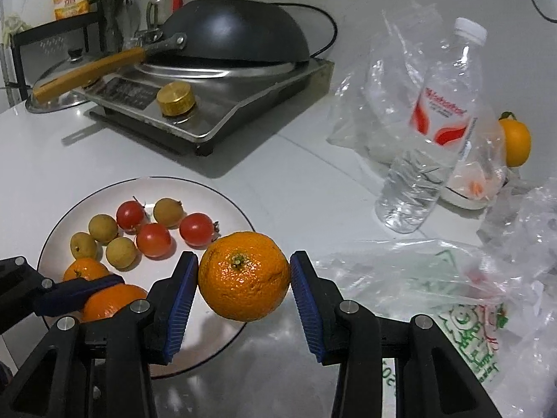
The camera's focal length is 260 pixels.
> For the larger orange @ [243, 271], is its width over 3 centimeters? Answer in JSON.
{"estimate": true}
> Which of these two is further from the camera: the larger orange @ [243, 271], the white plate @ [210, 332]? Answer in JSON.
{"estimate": "white plate"}
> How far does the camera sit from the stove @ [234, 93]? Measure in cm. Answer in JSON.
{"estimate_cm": 28.5}
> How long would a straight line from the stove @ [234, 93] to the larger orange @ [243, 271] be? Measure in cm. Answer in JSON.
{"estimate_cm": 23.2}
